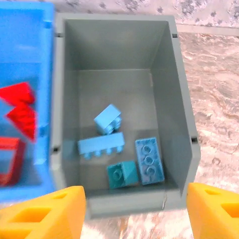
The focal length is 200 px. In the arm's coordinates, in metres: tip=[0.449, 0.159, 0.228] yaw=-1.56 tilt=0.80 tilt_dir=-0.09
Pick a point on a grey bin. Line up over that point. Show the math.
Grey bin: pixel (170, 74)
Spot straight below the gripper: (122, 192)
Offset right in the picture ≈ 0.061 m
Offset up in the picture ≈ 0.145 m
Picture right, in the arm's axes = (cos(yaw), sin(yaw)) = (cos(-1.56), sin(-1.56)) = (0.011, -1.000)
Picture up, in the arm's axes = (-sin(yaw), cos(yaw)) = (1.000, 0.011)
Move = offset right × picture right + offset up × picture up = 0.061 × (0.011, -1.000) + 0.145 × (1.000, 0.011) = (0.146, -0.059) m
Goal = tip + move = (0.449, 0.159) + (0.146, -0.059) = (0.595, 0.100) m
Length of the move = √(0.146² + (-0.059)²) = 0.157 m
Lined up already (within 0.02 m)? 0.157 ≥ 0.02, so no
